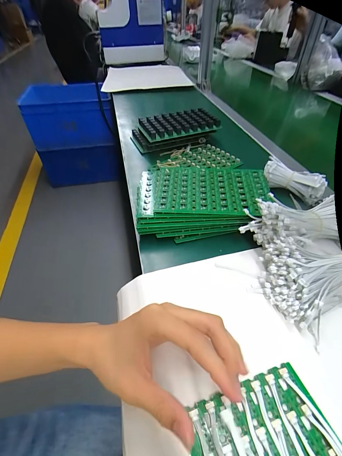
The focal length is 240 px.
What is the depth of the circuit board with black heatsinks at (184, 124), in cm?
58.1
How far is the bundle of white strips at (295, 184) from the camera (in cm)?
42.5
